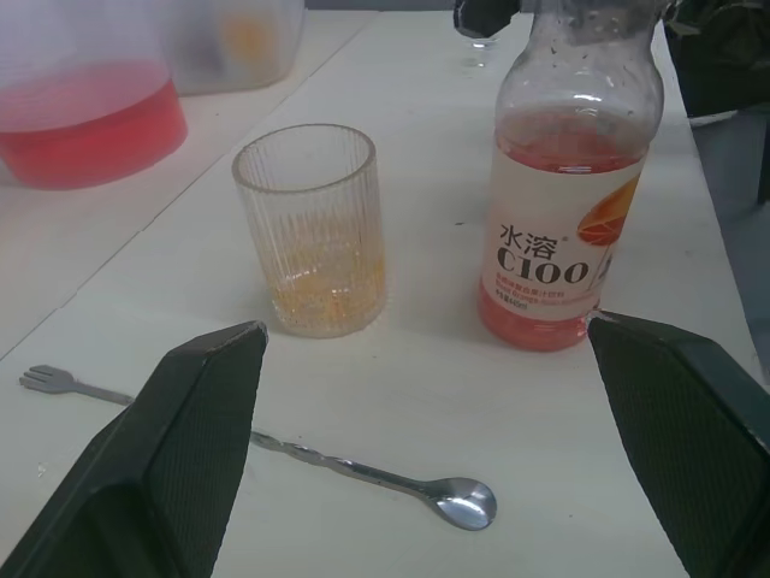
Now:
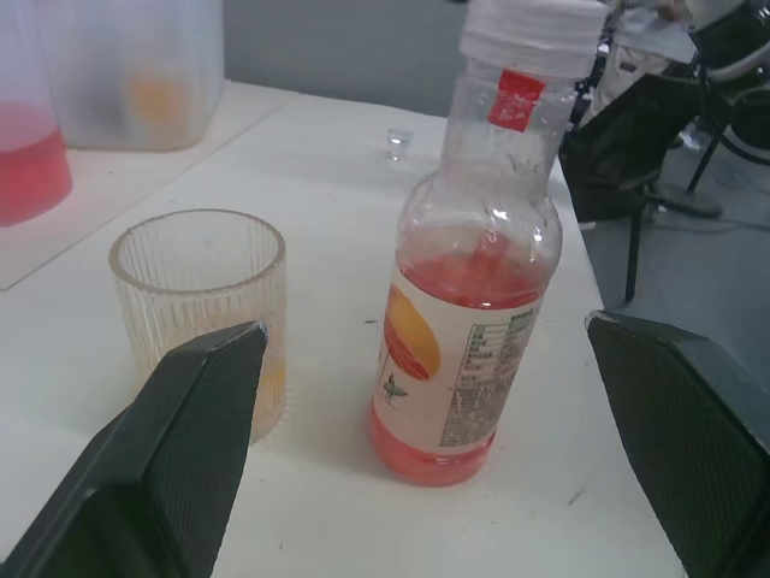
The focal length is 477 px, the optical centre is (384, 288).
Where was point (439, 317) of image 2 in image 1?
[538, 187]
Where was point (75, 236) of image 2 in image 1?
[198, 173]
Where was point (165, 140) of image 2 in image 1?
[259, 77]
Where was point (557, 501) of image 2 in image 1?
hidden
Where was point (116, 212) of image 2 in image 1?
[227, 149]
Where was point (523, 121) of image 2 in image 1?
out of view
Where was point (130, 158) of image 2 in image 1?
[231, 99]
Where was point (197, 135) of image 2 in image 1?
[287, 68]
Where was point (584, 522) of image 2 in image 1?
hidden
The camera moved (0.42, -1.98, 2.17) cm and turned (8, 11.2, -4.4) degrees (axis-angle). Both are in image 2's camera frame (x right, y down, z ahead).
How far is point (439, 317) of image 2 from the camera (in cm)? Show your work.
In image 1: (538, 187)
Lens distortion: small
With the camera's turn undone = (538, 187) rotated by (-8, -11.2, 4.4) degrees = (442, 266)
Shift in y = 266 − 317 = -51 px
Pixels from centre = 266 − 288 = -22 px
Depth = (focal length × move down − pixels from centre × move ahead) ÷ shift = (477 × (-1.98) − (-22) × 2.17) ÷ (-51) = (-944.46 − (-47.74)) ÷ (-51) = -896.72 ÷ (-51) = 17.6 cm
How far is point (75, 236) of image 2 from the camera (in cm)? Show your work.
In image 1: (198, 173)
Lens distortion: small
With the camera's turn undone = (198, 173) rotated by (-8, -11.2, 4.4) degrees = (95, 215)
Shift in y = 215 − 236 = -21 px
Pixels from centre = 215 − 288 = -73 px
Depth = (focal length × move down − pixels from centre × move ahead) ÷ shift = (477 × (-1.98) − (-73) × 2.17) ÷ (-21) = (-944.46 − (-158.41)) ÷ (-21) = -786.05 ÷ (-21) = 37.4 cm
